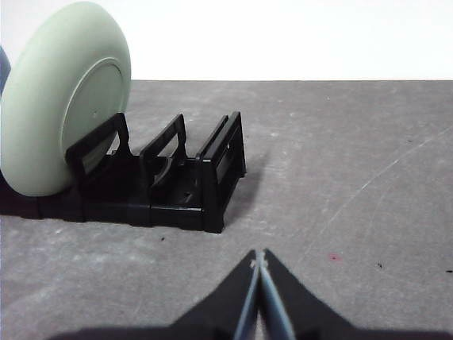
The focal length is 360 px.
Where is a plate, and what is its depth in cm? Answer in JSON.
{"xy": [67, 83], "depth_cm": 29.6}
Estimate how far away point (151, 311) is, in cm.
26.9
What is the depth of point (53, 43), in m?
0.275
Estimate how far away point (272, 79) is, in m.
0.774
